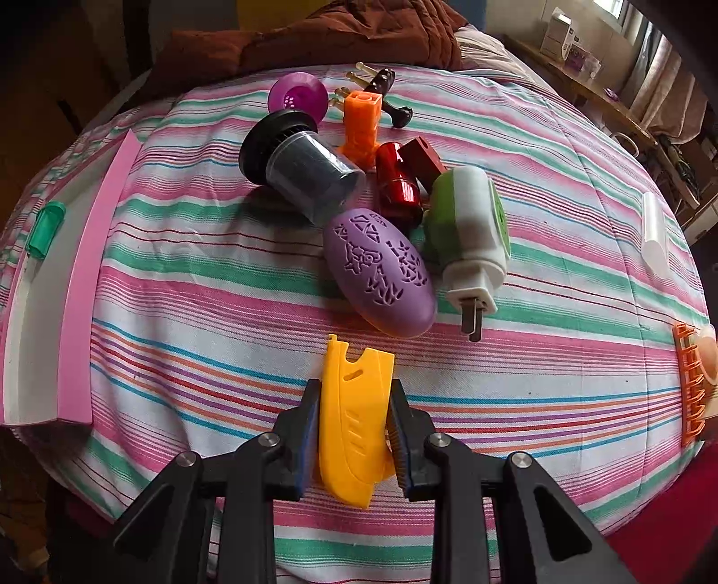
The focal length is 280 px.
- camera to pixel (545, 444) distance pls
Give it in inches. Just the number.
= 4.4
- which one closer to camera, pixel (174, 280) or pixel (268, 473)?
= pixel (268, 473)
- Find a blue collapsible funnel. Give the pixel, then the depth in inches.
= can't see any blue collapsible funnel
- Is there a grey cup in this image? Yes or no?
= yes
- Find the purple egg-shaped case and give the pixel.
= (382, 274)
